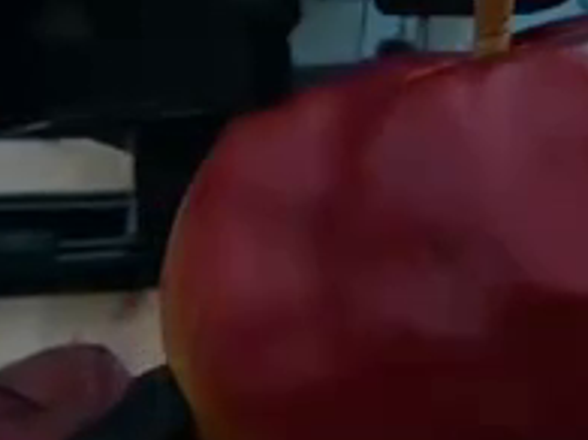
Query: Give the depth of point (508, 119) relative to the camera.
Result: Maybe 8.1 centimetres.
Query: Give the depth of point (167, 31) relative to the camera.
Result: Maybe 10.7 centimetres.
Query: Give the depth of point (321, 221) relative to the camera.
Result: Maybe 8.5 centimetres.
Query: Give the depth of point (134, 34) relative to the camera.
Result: Maybe 11.4 centimetres.
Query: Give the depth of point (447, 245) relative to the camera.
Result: Maybe 7.9 centimetres.
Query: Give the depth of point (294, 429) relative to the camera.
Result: Maybe 8.6 centimetres.
